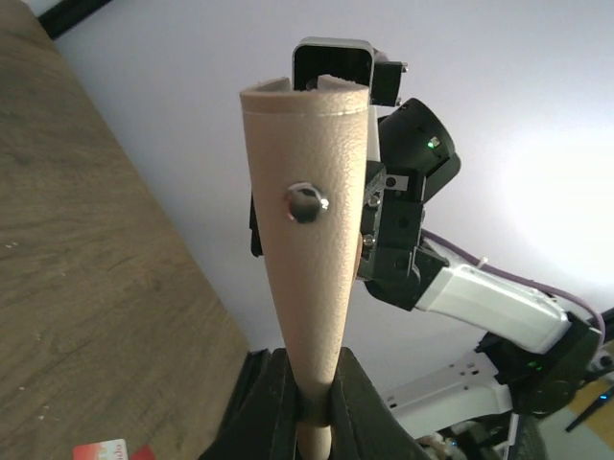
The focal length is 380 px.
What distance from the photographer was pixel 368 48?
0.195 metres

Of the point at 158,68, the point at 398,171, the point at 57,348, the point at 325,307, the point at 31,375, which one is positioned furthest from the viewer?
the point at 158,68

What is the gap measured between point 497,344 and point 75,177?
1.880 ft

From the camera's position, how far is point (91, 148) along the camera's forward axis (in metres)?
0.568

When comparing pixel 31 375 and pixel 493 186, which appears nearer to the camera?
pixel 31 375

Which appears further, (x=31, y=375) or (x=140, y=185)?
(x=140, y=185)

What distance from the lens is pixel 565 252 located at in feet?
2.364

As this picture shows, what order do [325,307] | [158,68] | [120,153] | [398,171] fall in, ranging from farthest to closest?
[158,68], [120,153], [398,171], [325,307]

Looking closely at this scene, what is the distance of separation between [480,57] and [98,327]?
28.47 inches

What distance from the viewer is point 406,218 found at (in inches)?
9.06

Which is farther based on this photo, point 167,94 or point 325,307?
point 167,94

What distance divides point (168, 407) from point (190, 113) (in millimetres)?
513

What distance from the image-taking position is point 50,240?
15.53 inches

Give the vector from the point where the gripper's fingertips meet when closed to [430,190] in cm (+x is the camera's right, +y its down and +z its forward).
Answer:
(9.8, -7.0, 21.7)

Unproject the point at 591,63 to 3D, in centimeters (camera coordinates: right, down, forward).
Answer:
(49.6, -30.0, 65.7)

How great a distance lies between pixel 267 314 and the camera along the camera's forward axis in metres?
0.770

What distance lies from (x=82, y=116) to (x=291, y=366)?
2.170ft

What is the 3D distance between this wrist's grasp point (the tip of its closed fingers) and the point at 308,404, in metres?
0.015

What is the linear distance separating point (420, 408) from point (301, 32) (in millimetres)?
635

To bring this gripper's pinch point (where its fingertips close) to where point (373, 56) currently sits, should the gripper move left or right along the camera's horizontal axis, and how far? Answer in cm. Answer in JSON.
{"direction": "right", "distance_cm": 3.2}

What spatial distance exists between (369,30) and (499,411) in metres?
0.629

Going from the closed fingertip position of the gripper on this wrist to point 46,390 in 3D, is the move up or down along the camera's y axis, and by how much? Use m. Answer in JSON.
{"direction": "down", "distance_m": 0.095}

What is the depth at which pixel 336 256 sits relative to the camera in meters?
0.065

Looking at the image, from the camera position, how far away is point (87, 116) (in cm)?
61.2

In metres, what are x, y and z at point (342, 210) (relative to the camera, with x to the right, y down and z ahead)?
(0.005, -0.004, 0.061)

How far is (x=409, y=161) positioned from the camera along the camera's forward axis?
28.4 cm

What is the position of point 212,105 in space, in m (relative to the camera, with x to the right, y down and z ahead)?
(-0.185, -0.239, 0.703)
